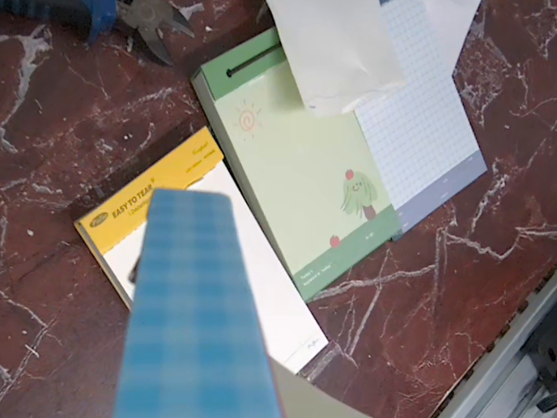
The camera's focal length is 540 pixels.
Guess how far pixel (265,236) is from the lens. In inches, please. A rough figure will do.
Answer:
14 in
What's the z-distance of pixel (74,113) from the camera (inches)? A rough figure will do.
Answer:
12 in
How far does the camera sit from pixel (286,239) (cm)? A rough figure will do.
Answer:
34 cm
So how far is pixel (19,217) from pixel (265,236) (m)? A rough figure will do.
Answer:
0.15 m
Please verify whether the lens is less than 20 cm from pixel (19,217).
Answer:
no
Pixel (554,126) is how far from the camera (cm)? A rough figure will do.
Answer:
52 cm
